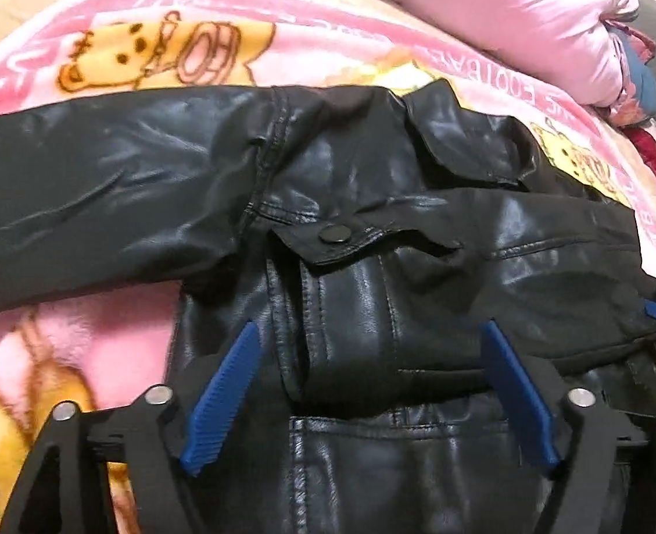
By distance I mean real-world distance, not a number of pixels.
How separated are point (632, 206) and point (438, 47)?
1.413 ft

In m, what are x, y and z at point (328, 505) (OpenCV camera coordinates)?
(-0.003, 0.103, 0.130)

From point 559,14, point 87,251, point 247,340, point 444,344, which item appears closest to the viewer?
point 247,340

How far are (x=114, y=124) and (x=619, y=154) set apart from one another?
872mm

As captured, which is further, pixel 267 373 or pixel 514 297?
pixel 514 297

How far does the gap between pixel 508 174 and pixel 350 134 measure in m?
0.164

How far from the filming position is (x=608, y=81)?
2.161 feet

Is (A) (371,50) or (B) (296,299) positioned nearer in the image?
(B) (296,299)

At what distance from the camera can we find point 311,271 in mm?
166

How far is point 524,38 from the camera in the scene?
57.6 centimetres

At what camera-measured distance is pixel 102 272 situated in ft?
0.471

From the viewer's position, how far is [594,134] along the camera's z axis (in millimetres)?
562

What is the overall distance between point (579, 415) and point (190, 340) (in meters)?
0.148

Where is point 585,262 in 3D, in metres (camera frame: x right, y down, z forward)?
(0.223, 0.001, 0.253)

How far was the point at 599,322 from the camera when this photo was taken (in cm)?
21.7

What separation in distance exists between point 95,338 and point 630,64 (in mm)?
1278

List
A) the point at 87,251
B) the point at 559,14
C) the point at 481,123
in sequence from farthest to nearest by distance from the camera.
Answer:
the point at 559,14 → the point at 481,123 → the point at 87,251

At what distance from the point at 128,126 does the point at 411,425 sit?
9.70 inches

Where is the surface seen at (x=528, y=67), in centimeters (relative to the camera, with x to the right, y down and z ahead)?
(46.1, -46.2, 64.3)

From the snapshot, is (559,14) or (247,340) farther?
(559,14)

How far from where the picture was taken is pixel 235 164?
198 millimetres

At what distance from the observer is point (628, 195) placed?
45.9 cm

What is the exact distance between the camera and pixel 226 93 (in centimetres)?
23.3
